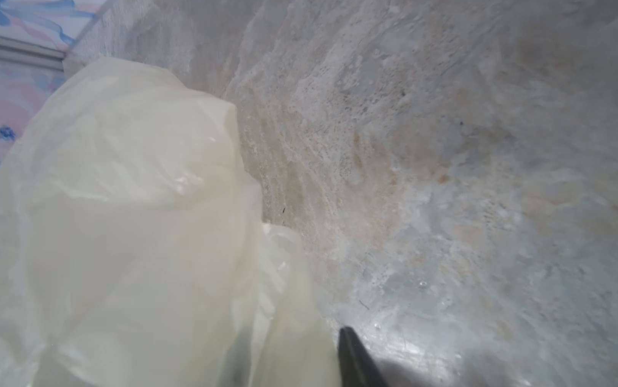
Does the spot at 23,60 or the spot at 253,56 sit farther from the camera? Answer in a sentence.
Comparing how far the spot at 23,60 and the spot at 253,56 are from the camera, the farther is the spot at 23,60.
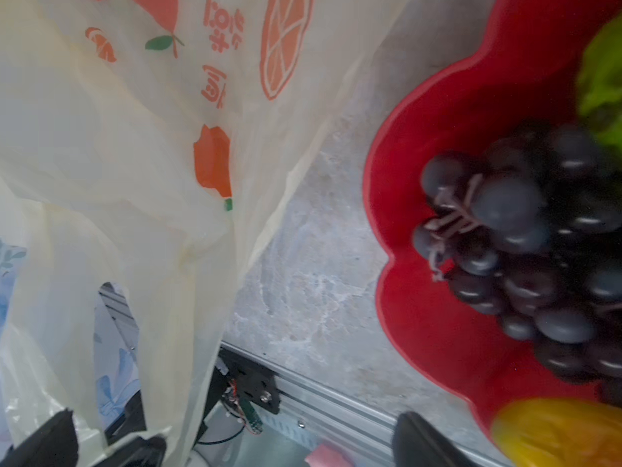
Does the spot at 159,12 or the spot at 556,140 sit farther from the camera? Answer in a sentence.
Comparing how far the spot at 159,12 and the spot at 556,140 are from the camera, the farther is the spot at 159,12.
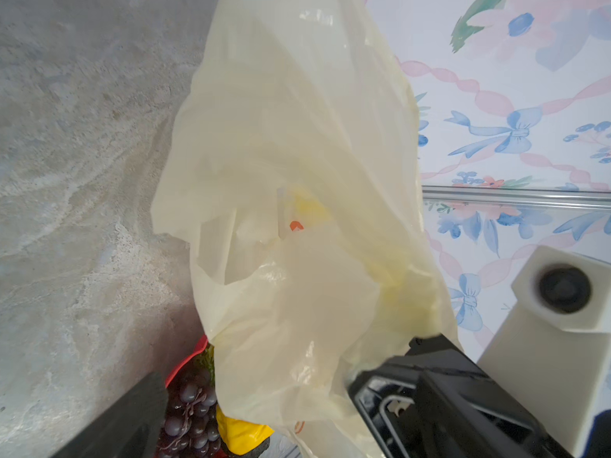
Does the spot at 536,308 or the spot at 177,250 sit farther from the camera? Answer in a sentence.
Comparing how far the spot at 536,308 and the spot at 177,250 are from the camera, the farther is the spot at 177,250.
